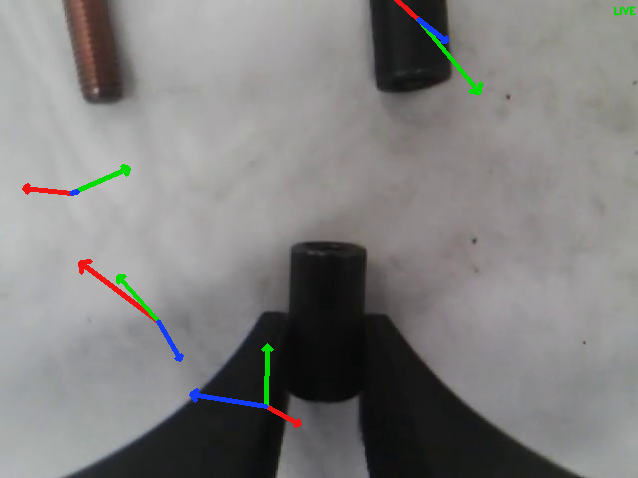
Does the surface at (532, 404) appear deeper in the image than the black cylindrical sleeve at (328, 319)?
yes

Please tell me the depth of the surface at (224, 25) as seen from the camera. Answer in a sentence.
The range from the camera to the surface at (224, 25) is 122 mm.

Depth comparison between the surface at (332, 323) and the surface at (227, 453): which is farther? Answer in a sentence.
Seen from the camera, of the surface at (332, 323) and the surface at (227, 453) the further one is the surface at (332, 323).

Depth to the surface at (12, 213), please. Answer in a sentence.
Relative to the camera, the surface at (12, 213) sits at a depth of 122 mm.

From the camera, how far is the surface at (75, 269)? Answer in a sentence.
The surface at (75, 269) appears at a camera distance of 123 mm.

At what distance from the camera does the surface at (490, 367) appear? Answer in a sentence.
Looking through the camera, the surface at (490, 367) is about 130 mm away.

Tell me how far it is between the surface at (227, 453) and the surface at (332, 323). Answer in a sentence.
The actual distance between the surface at (227, 453) and the surface at (332, 323) is close to 47 mm.

